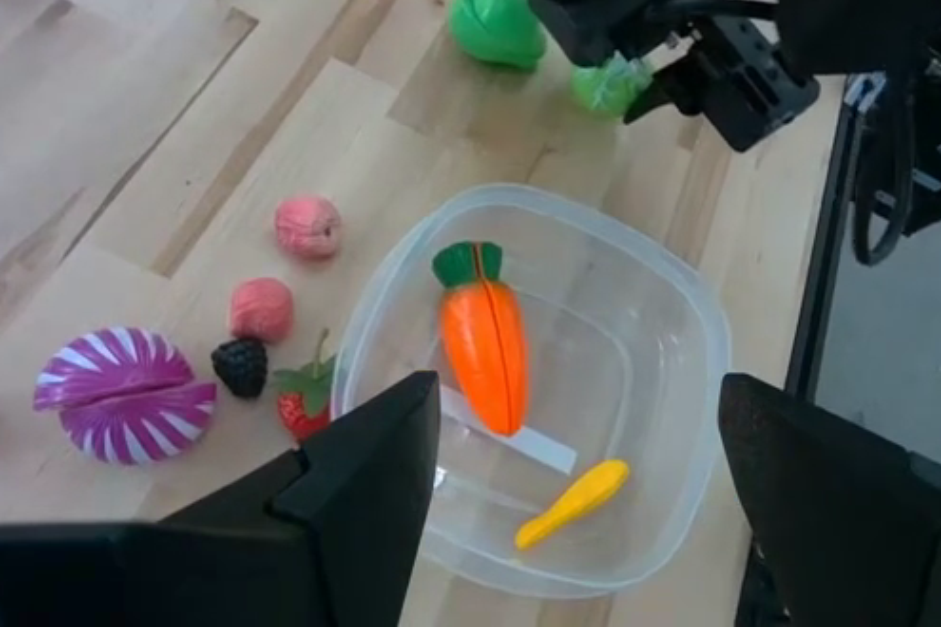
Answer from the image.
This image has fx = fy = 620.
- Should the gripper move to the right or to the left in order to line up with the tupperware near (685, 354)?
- right
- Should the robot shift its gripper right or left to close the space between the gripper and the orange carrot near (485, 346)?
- left
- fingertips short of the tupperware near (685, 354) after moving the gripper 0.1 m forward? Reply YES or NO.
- YES
